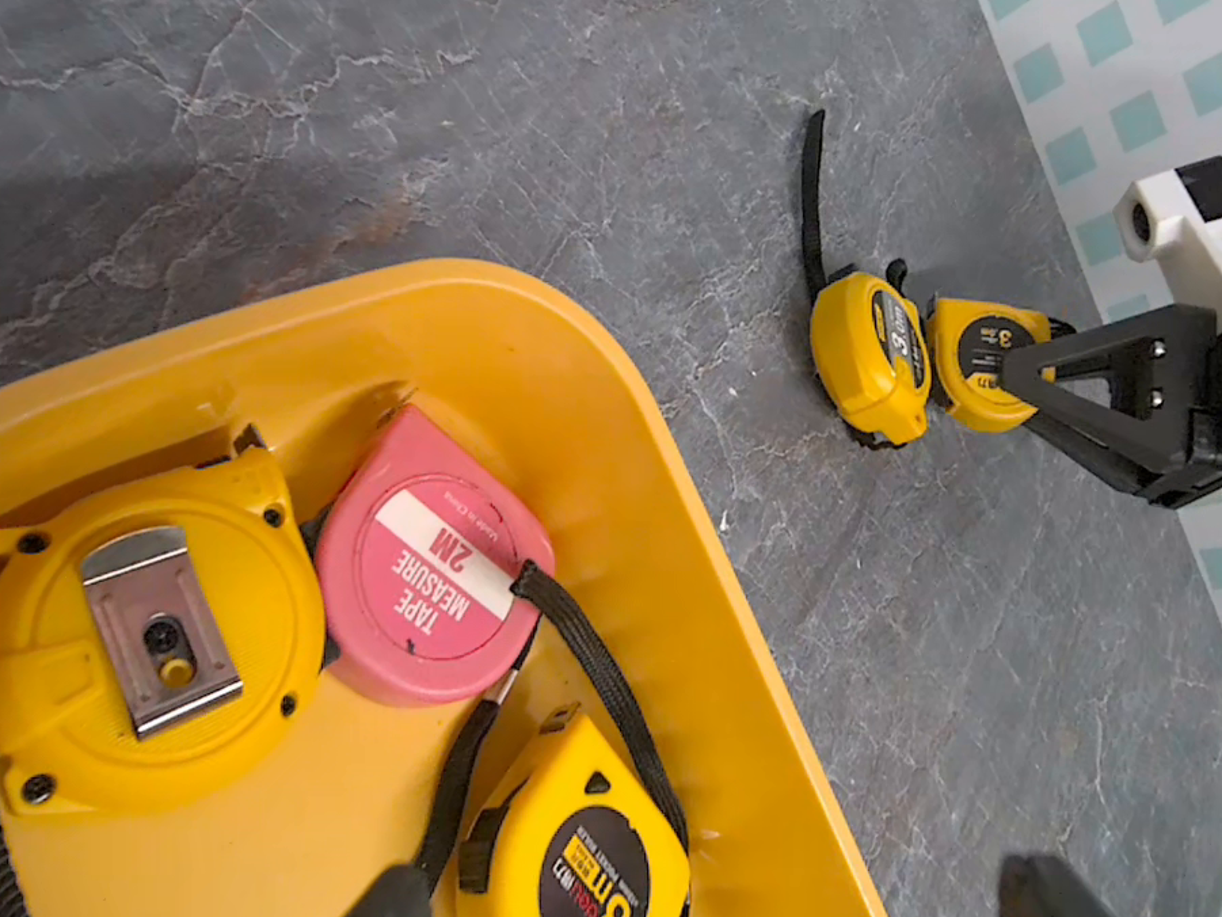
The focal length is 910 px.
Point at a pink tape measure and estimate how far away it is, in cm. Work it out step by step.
Pixel: (429, 540)
Edge pixels: (329, 510), (525, 644)
Size in pixels = sqrt((525 - 329)^2 + (644 - 510)^2) = 237 px
Actual size ≈ 5.8 cm
Distance = focal length * actual size / size in pixels = 910 * 5.8 / 237 = 22.3 cm
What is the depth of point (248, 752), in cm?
18.1
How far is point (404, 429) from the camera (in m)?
0.226
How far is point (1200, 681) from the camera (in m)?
0.552
